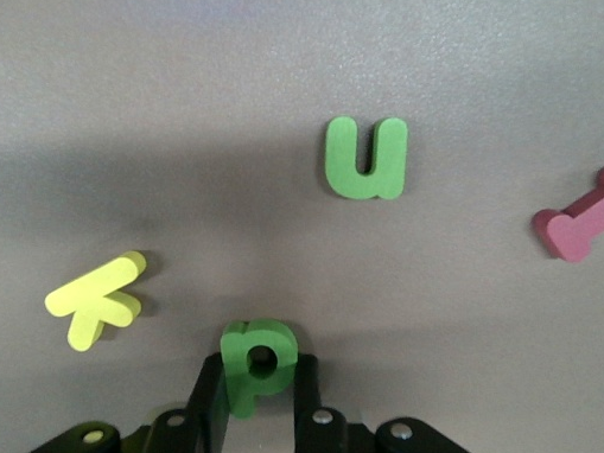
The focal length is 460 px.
How much distance separates the camera from the spot at (246, 14), in inches? Round it. Don't use digits. five inches
How much distance lies between the spot at (246, 14) and the spot at (284, 201), point to point, in inches? Round it. Don't use digits. two inches
how far the spot at (300, 172) from the spot at (67, 128)
In inches, please. Round it. Don't use digits. three inches
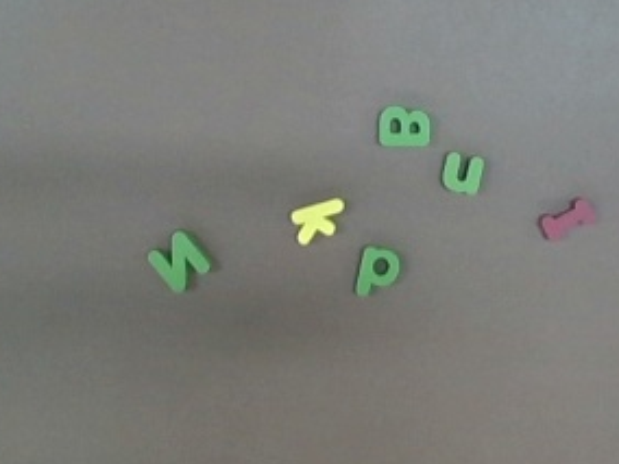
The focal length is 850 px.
How much distance separates the camera from the spot at (617, 208), in inches? Round it. Don't use digits. twenty inches
How much distance lies between the spot at (402, 388) and the spot at (617, 208), point to point, in inches? Round it. Don't use digits. seven inches
how far the spot at (286, 356) from the spot at (101, 62)
In inches, please. Round it. Don't use digits. nine inches
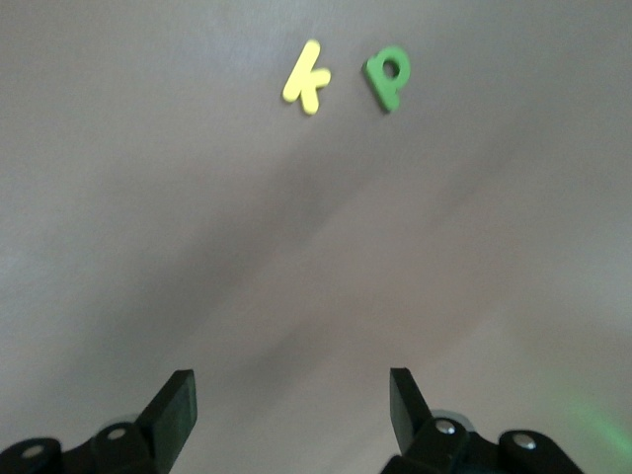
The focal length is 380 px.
How much distance separates the camera from the spot at (151, 285), in inches? Round it. Don't use digits. nine inches
How much distance lies between the spot at (154, 304) and the spot at (345, 225), point to point, in inches? Round it. Don't use digits. five inches
how far the spot at (151, 285) from the spot at (552, 60)
In inches, please. Round it. Don't use digits. twelve inches
